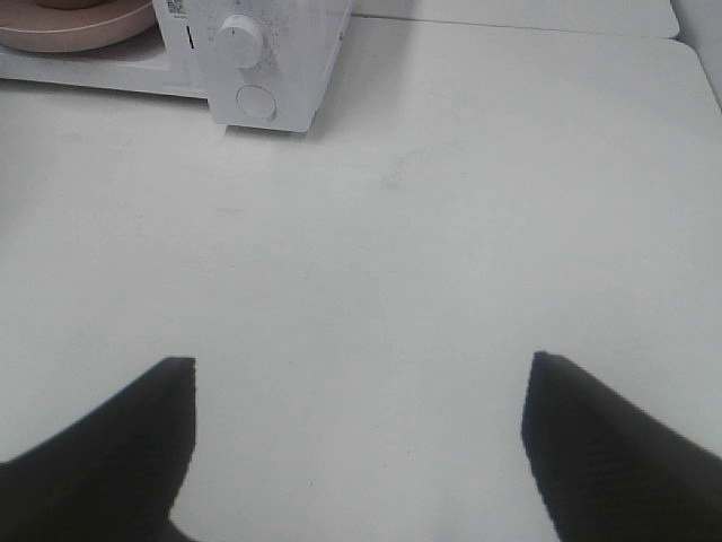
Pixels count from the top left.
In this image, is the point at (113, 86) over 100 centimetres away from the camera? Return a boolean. False
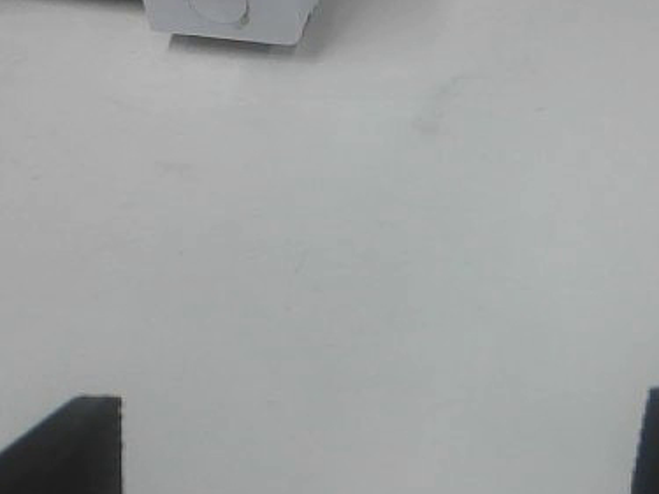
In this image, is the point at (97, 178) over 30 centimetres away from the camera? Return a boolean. True
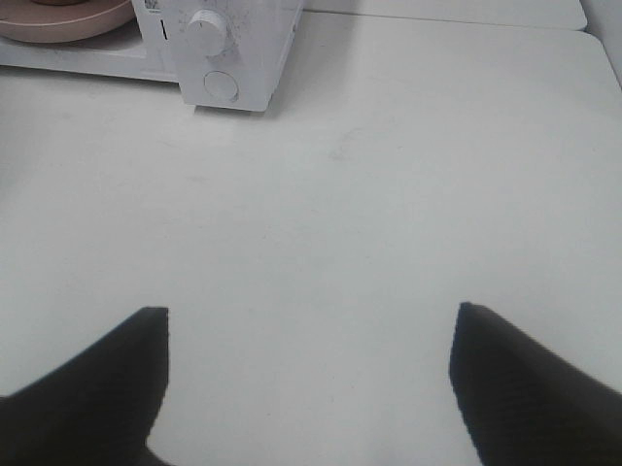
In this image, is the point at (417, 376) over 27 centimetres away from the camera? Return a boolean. True
